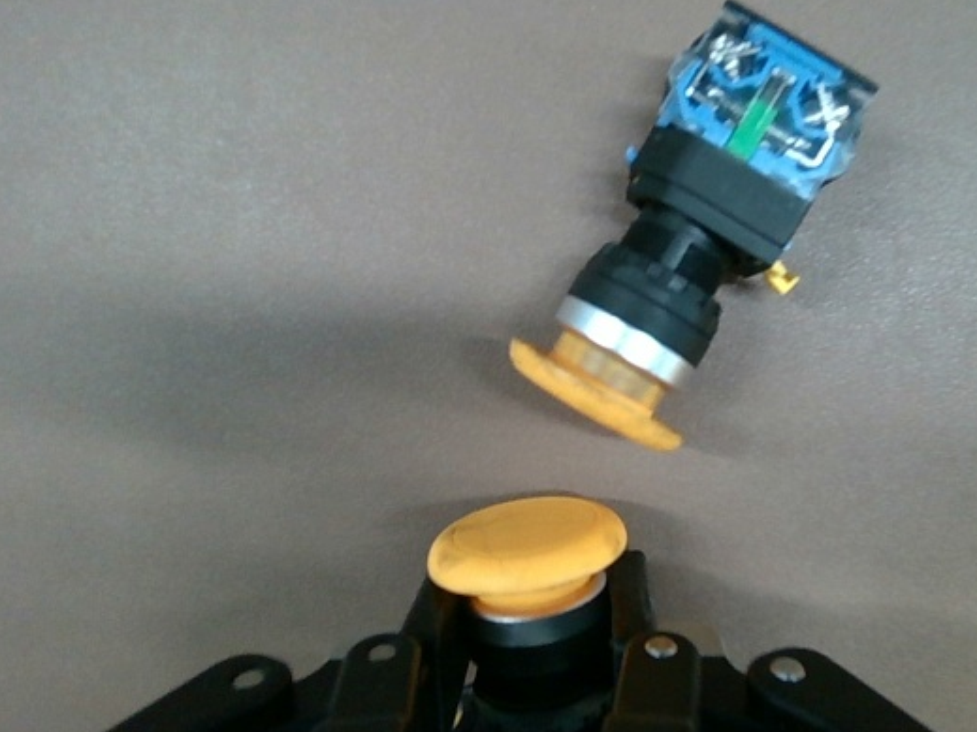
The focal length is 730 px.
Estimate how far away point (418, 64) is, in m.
0.164
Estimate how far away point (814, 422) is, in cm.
15.9
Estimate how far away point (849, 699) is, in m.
0.102
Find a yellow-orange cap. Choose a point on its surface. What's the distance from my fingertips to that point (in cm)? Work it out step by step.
Where the fingertips would meet: pixel (540, 591), depth ≈ 16.4 cm
Yellow-orange cap: pixel (528, 557), depth ≈ 13.1 cm
Ahead = object depth - fingertip depth = 13.1 - 16.4 = -3.3 cm
Right of the fingertips ≈ 0.0 cm
Down from the fingertips ≈ -1.8 cm
Distance = √(ahead² + right² + down²) = √((-3.3)² + 0.0² + (-1.8)²) = 3.8 cm
